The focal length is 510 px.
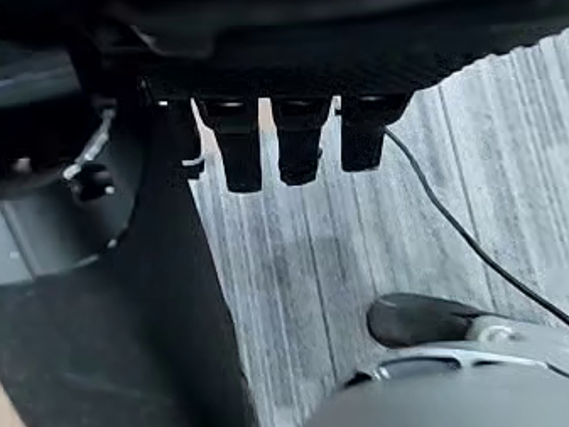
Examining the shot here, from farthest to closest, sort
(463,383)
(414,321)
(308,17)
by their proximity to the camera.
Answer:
(414,321)
(463,383)
(308,17)

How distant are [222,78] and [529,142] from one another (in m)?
0.612

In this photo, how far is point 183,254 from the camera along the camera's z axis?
2.87 inches

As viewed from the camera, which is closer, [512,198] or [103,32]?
[103,32]

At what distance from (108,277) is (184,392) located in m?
0.024

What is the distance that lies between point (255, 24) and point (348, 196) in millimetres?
584

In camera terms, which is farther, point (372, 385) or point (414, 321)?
point (414, 321)

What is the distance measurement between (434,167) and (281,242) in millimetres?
203

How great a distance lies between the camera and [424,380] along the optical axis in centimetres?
8.4

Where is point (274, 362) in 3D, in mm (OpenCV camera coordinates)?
(-13, 178, 602)

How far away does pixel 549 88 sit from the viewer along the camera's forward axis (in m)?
0.618

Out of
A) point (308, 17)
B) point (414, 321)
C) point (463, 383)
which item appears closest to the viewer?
point (308, 17)

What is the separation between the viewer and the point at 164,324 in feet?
0.228

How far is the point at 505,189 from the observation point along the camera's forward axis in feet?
1.958

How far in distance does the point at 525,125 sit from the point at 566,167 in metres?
0.064

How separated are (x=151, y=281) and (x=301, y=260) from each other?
0.565m

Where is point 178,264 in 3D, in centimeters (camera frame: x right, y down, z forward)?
(-1.5, 0.7, 7.1)

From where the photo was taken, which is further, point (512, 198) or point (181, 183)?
point (512, 198)

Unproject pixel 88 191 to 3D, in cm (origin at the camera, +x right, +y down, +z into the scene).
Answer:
(-2.3, -0.3, 5.7)

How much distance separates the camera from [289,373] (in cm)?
59.5

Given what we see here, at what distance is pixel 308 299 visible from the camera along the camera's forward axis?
614 millimetres

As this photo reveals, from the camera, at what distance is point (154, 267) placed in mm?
67

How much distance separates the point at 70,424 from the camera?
0.235ft
